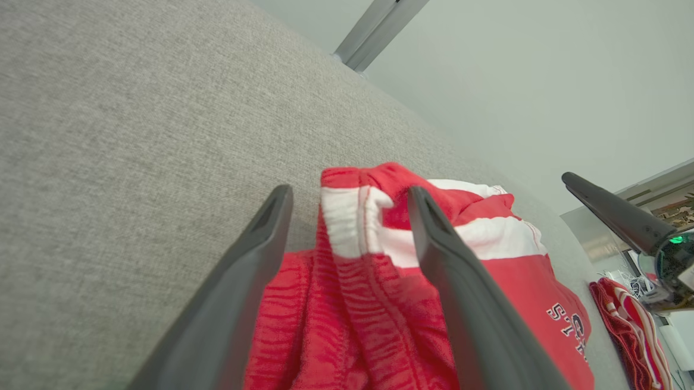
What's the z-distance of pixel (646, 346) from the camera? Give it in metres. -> 0.357m
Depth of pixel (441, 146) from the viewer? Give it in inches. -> 13.2in
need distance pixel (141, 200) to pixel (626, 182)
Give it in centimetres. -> 127.6cm
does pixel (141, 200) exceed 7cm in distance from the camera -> yes
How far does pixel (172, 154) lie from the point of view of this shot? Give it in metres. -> 0.119m
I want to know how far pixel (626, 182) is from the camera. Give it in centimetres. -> 92.1cm
